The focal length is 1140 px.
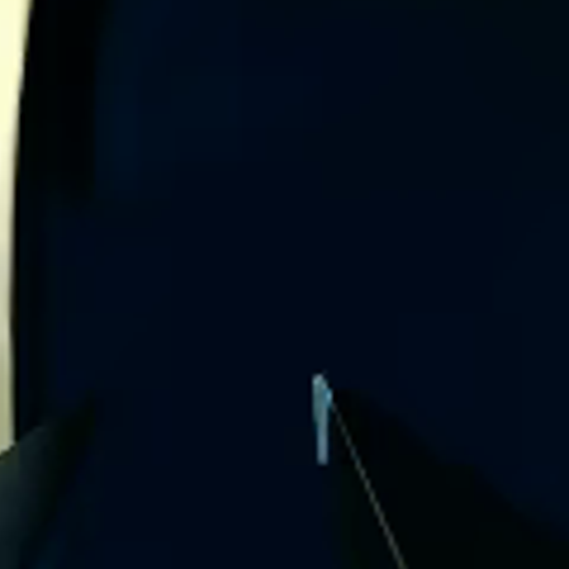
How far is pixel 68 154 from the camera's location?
0.27m

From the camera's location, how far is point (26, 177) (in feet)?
0.88

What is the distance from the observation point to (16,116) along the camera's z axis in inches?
10.30

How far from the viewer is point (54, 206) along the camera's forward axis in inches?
10.79

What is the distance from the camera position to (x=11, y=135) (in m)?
0.26
